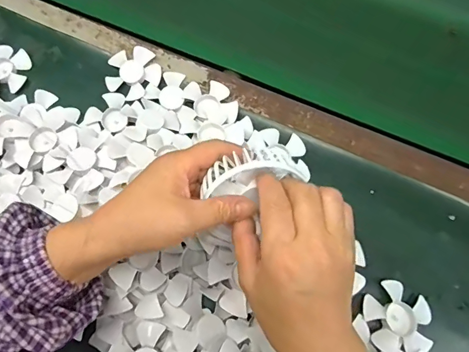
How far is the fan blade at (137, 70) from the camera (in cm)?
50.2
